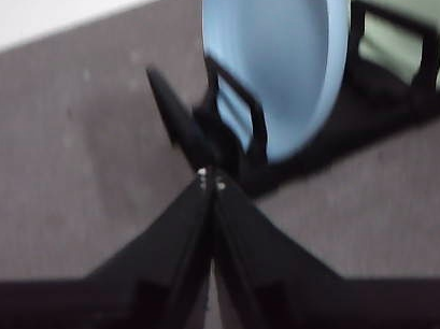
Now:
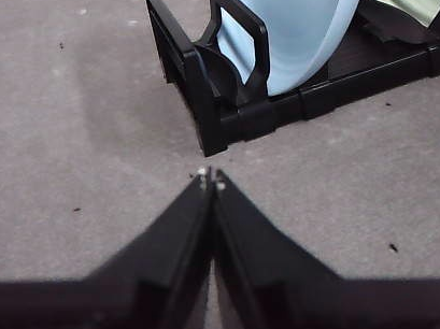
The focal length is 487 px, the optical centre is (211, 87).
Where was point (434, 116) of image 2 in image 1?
[423, 168]
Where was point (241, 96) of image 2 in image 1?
[243, 164]
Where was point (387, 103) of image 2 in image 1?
[380, 156]
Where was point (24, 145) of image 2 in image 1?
[42, 219]
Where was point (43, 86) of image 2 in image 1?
[55, 156]
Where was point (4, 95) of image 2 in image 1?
[19, 167]
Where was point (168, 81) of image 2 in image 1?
[173, 146]
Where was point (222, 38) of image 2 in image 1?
[221, 102]
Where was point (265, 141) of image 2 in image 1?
[269, 201]
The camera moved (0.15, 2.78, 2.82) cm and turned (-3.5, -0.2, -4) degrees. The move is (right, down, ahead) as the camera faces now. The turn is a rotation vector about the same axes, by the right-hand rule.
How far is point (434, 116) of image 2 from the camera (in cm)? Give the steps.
Match in image 1: (423, 168)
Lens distortion: small
With the camera's turn undone = (423, 168) rotated by (3.5, 0.2, 4) degrees = (418, 152)
Disparity in y = 152 - 116 = 36 px
Pixels from centre = 152 - 87 = 65 px
Depth = (focal length * move down - pixels from centre * move ahead) / disparity = (487 * 2.78 - 65 * 2.82) / 36 = (1353.86 - 183.3) / 36 = 1170.56 / 36 = 32.5 cm
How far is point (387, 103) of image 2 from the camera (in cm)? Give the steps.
Match in image 1: (380, 156)
Lens distortion: small
With the camera's turn undone = (380, 156) rotated by (3.5, 0.2, 4) degrees = (376, 138)
Disparity in y = 138 - 103 = 35 px
Pixels from centre = 138 - 87 = 51 px
Depth = (focal length * move down - pixels from centre * move ahead) / disparity = (487 * 2.78 - 51 * 2.82) / 35 = (1353.86 - 143.82) / 35 = 1210.04 / 35 = 34.6 cm
